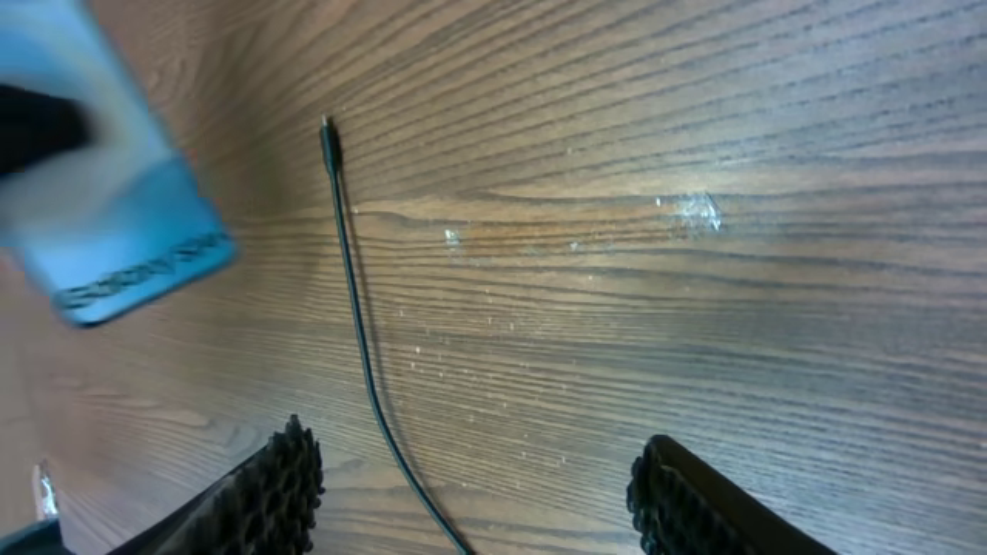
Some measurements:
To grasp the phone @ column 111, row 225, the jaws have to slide left.
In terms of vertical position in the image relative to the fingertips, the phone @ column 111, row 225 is further up.
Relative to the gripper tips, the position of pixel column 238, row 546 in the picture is lower.
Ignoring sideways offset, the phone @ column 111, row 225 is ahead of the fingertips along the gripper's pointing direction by 13.2 cm.
